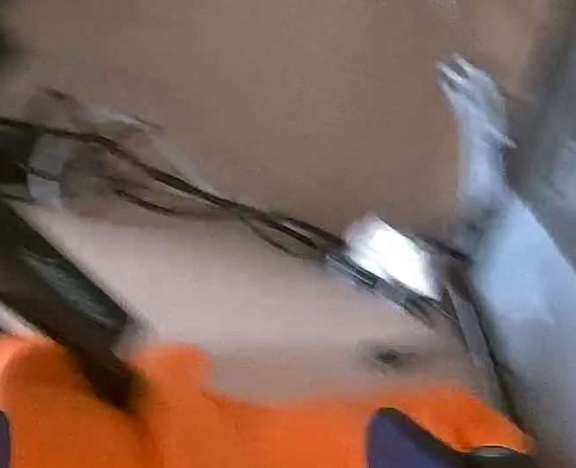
Looking at this photo, is the spot at pixel (393, 194) or the spot at pixel (532, 260) farther from where the picture was taken?
Answer:
the spot at pixel (393, 194)
Taking depth into account, what's the distance between the spot at pixel (406, 127) and the spot at pixel (532, 260)?
Answer:
approximately 189mm
Please report the distance between the lens and the spot at pixel (301, 72).
Answer:
approximately 552mm
what is distance of the spot at pixel (498, 254) to the camera
Answer:
approximately 489mm
How distant is the spot at pixel (374, 171) from the spot at pixel (120, 107)?
Answer:
approximately 235mm
